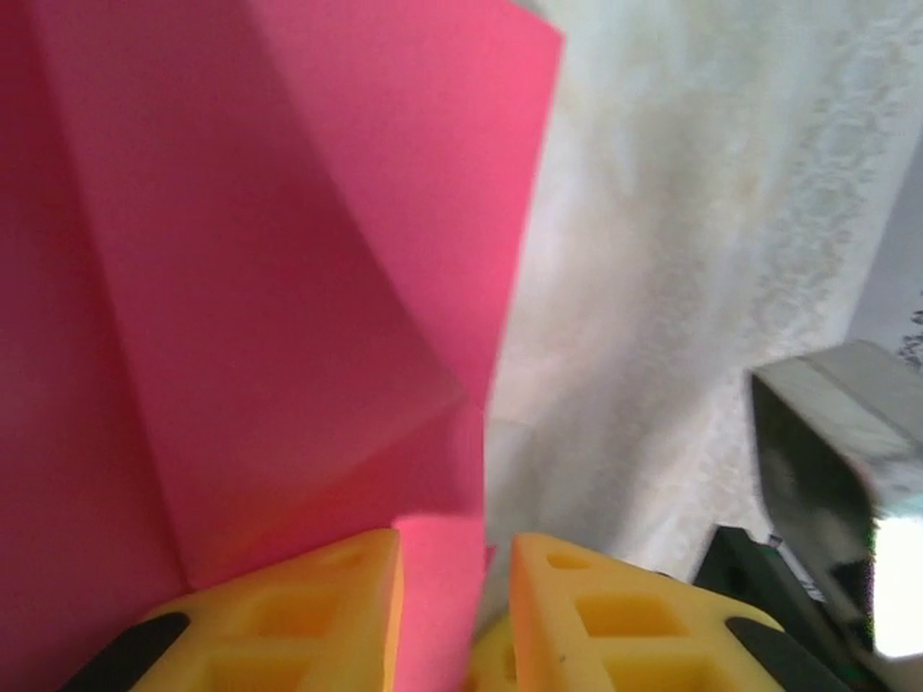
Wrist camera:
The side offset from the fingertips to the pink paper sheet at column 299, row 180 works out to 1.7 cm left.
In the end effector frame, the vertical misalignment between the approach axis and the pink paper sheet at column 299, row 180 is 6.2 cm up.
